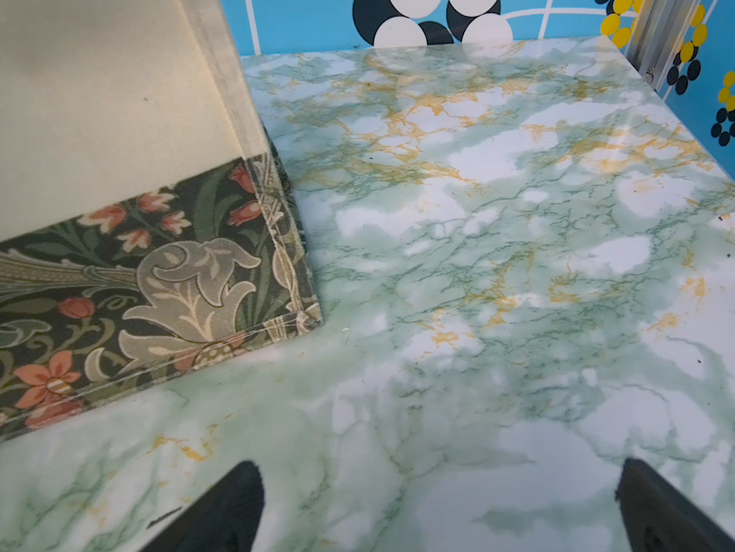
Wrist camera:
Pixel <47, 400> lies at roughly 0.191 meters from the camera.
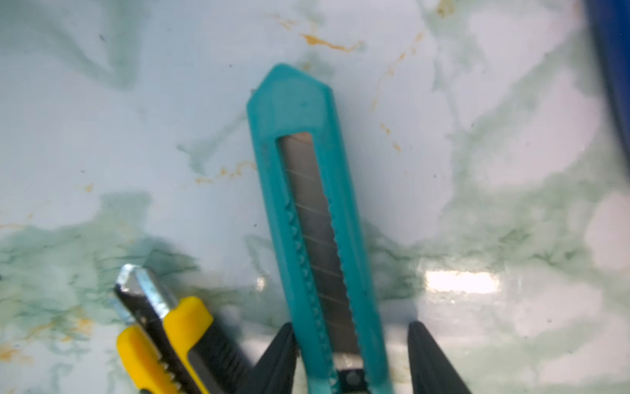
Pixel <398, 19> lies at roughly 0.067 meters from the camera.
